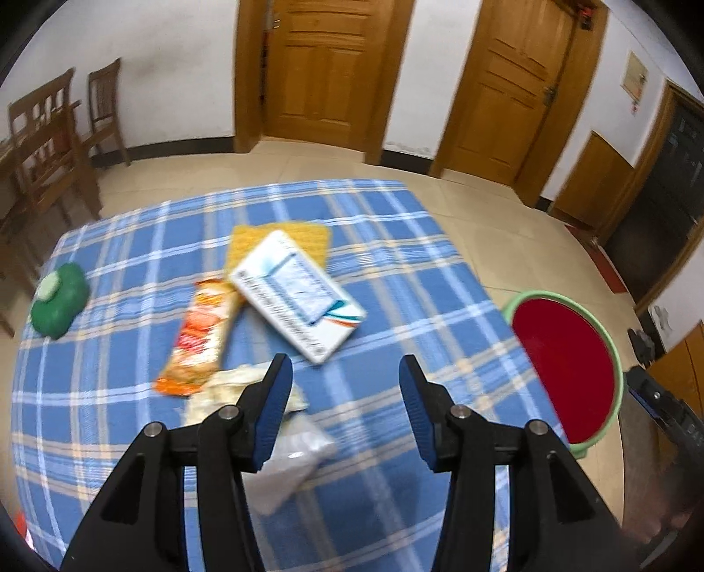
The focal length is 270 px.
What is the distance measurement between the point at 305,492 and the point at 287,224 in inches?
7.86

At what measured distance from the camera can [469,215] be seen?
1457mm

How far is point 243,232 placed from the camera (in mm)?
207

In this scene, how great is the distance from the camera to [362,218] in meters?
0.316

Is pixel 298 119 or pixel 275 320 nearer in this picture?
pixel 275 320

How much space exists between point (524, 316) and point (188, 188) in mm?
1621

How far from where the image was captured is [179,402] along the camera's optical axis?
0.158 meters

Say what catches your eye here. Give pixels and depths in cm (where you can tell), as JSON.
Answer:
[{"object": "orange snack wrapper", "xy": [200, 339], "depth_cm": 17.2}, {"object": "yellow foam net", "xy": [314, 239]}, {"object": "white box", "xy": [299, 295], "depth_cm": 18.3}, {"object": "clear plastic bag", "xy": [291, 458]}, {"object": "crumpled pale wrapper", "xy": [233, 387], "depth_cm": 13.3}, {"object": "blue plaid table", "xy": [396, 247], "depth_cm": 29.2}]

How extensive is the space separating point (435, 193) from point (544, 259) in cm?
80.9

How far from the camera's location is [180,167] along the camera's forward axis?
1414 mm

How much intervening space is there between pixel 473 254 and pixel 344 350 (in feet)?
3.984

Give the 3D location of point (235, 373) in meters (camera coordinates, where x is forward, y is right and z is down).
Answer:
(0.138, -0.064, 0.046)

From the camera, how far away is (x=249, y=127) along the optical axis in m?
1.499

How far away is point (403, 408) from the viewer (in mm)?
182

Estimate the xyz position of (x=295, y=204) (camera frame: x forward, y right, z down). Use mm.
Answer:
(318, -66, -106)

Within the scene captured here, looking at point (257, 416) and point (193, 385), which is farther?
point (193, 385)

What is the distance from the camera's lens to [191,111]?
4.225 ft

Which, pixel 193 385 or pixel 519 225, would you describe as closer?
pixel 193 385
